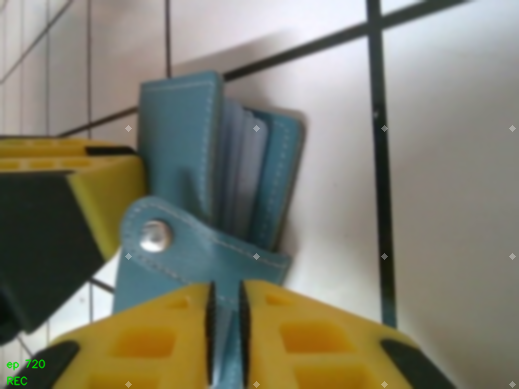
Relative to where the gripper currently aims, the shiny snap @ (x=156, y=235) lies 2.1 centimetres left and 0.2 centimetres up.
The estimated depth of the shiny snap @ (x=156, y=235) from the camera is 11.4 centimetres.
